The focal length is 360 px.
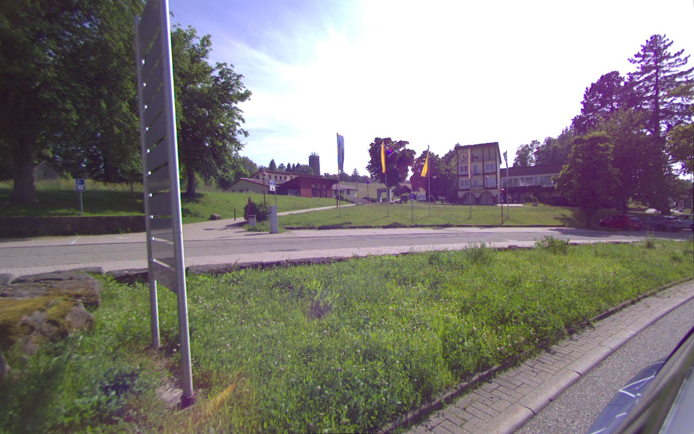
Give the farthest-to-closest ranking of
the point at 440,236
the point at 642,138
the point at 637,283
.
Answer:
the point at 642,138
the point at 440,236
the point at 637,283

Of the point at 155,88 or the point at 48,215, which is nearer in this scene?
the point at 155,88

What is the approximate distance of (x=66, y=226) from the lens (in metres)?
18.0

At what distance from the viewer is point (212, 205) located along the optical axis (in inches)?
1254

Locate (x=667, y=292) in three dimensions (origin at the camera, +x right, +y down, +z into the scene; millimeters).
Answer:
(6025, 1416, 6642)

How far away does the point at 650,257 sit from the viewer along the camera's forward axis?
29.2 feet

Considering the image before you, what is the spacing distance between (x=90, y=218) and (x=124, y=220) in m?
1.55

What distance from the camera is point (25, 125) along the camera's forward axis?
17.6 metres

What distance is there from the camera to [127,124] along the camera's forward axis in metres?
18.8

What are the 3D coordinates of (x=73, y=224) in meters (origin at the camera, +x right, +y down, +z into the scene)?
(-13.65, 0.58, 18.22)

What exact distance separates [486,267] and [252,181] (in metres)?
70.5

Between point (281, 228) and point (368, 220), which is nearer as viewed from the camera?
point (281, 228)

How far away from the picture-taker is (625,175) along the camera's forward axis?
134 feet

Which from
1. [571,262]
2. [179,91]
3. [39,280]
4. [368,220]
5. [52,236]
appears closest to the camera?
[179,91]

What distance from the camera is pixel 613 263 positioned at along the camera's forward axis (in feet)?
27.8

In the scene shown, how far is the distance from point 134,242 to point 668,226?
43.6 m

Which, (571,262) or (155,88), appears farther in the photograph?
(571,262)

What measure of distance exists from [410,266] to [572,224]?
3786 cm

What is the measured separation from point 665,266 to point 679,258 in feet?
10.1

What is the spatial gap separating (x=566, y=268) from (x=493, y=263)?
5.69 feet

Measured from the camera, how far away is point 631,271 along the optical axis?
745 cm

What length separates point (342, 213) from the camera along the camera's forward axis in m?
32.4

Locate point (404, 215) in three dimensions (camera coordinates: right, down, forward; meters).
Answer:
(6.00, 0.21, 34.62)
